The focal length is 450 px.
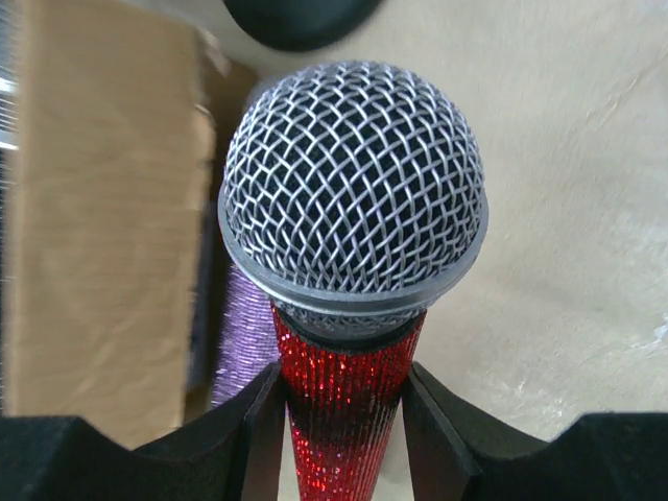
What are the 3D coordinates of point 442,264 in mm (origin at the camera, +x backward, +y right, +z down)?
(-75, 18, 2)

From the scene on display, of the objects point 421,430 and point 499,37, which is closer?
point 421,430

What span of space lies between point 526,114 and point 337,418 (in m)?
0.162

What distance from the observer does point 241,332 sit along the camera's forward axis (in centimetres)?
24.2

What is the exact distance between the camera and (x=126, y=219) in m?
0.174

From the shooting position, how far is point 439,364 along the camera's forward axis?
234 millimetres

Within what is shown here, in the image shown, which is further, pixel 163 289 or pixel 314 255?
pixel 163 289

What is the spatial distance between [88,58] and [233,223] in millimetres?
117

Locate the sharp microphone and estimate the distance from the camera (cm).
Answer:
[351, 189], 6.9 cm

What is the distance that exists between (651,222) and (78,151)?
0.739ft

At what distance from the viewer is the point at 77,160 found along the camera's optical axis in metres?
0.160

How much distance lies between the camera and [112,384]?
0.618 feet

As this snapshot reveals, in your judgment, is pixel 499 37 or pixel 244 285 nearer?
pixel 499 37

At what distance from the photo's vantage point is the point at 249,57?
0.264 metres

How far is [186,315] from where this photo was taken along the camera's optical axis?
0.198 m

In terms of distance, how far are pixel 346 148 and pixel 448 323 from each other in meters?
0.178

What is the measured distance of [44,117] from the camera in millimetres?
153

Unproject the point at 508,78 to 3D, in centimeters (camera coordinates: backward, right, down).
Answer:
(-20.4, 8.0, -7.8)

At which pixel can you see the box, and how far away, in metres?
[100, 210], 0.168 metres
